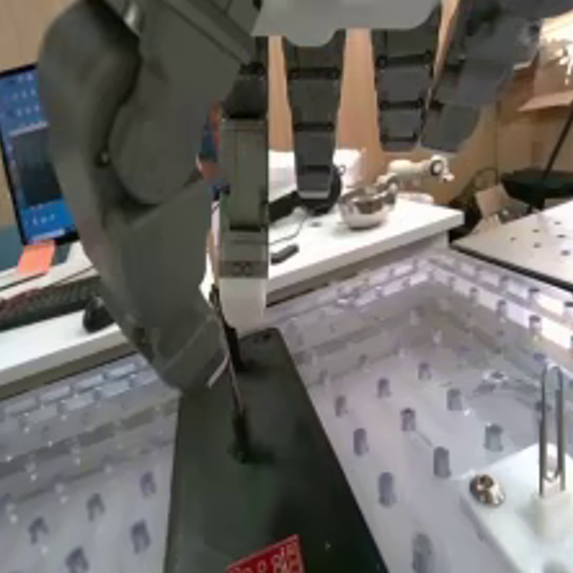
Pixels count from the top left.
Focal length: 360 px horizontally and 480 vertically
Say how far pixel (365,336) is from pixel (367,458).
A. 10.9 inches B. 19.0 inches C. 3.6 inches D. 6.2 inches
C.
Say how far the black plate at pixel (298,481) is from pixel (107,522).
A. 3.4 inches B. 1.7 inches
A.
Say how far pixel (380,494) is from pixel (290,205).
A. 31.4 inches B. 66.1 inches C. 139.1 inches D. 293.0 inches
A.
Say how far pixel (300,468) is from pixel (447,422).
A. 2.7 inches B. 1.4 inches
A.
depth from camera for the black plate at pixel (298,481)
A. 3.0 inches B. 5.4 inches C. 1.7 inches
B.
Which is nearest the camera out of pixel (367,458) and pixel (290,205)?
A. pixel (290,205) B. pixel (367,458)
B.
